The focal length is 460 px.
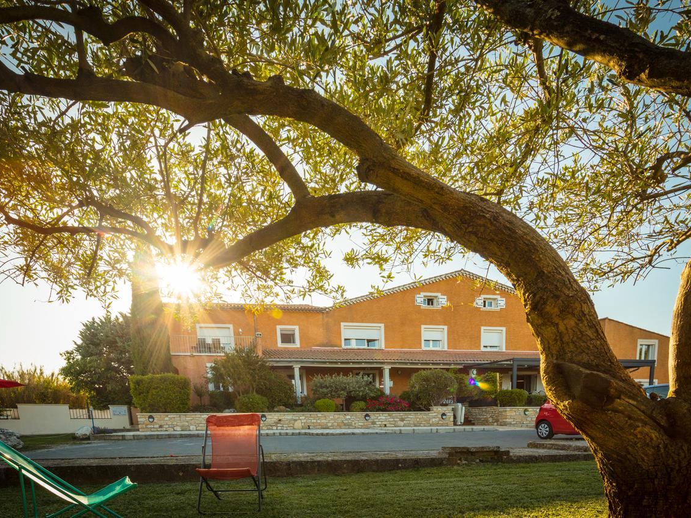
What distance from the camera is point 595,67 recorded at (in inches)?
191

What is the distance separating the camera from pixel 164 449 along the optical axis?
11.2 m

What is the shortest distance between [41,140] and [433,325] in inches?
1005

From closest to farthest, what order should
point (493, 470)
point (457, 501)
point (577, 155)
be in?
1. point (457, 501)
2. point (577, 155)
3. point (493, 470)

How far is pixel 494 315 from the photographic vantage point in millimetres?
29496

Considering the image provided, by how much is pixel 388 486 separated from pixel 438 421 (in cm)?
1331

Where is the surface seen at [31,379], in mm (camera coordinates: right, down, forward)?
(-14866, 5692, 21625)

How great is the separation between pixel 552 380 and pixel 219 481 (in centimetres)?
492

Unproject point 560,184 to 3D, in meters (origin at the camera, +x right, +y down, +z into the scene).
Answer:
(2.56, -0.88, 5.42)

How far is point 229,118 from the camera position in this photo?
381cm

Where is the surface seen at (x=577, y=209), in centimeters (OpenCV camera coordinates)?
(298, -63, 585)

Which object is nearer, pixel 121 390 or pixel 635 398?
pixel 635 398

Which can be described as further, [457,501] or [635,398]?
[457,501]

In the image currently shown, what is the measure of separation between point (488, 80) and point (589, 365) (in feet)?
10.7

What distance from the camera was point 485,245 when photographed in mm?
2979

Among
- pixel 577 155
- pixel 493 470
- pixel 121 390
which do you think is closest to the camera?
pixel 577 155

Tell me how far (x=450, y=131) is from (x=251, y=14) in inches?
96.4

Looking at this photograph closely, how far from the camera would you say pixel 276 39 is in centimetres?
398

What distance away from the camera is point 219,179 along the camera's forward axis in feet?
21.8

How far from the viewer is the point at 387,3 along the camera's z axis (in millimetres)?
4230

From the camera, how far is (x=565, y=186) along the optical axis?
5588 mm

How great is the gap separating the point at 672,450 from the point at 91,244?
721cm

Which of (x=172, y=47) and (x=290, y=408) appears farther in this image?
(x=290, y=408)
